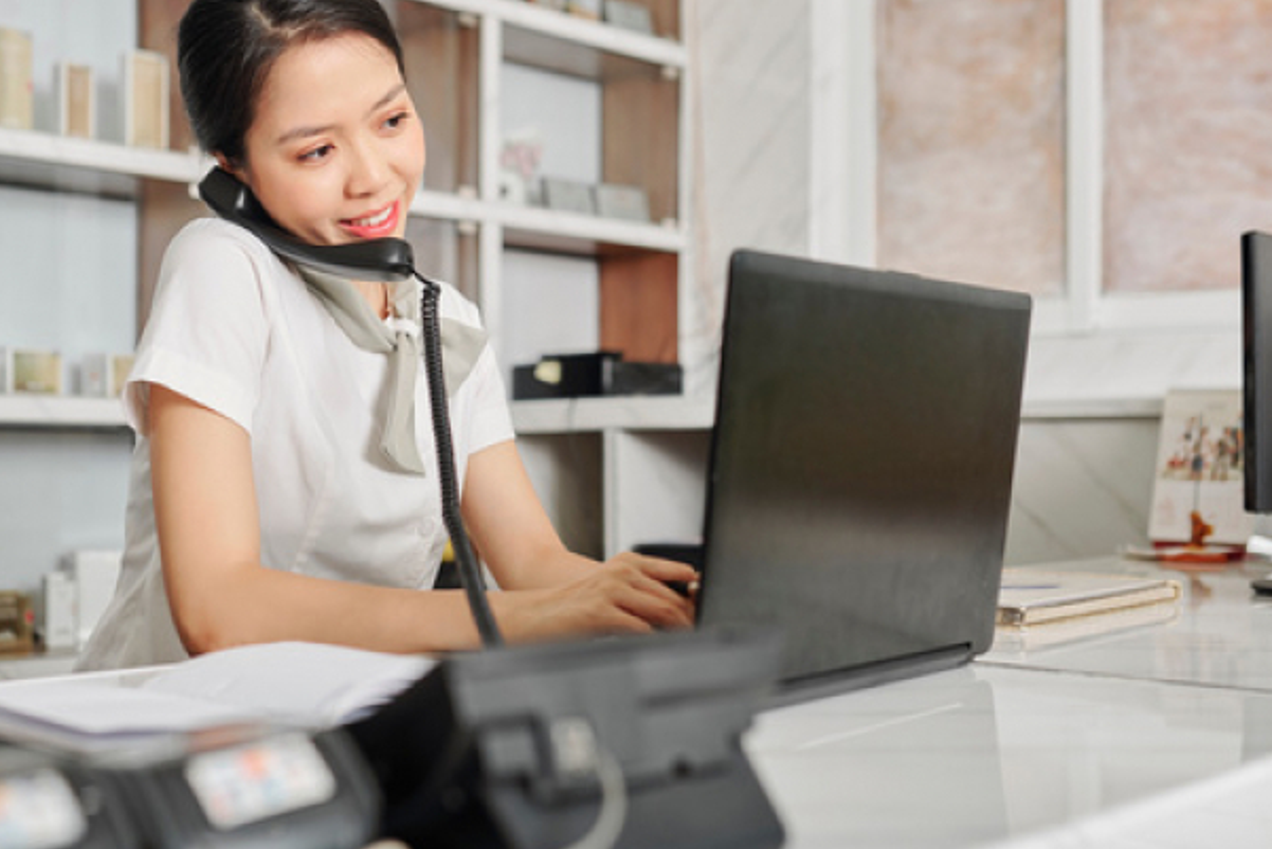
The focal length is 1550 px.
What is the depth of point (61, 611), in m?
2.979
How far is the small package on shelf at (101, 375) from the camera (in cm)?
308.6
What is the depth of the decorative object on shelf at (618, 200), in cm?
416.2
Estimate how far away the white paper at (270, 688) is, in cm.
82.9
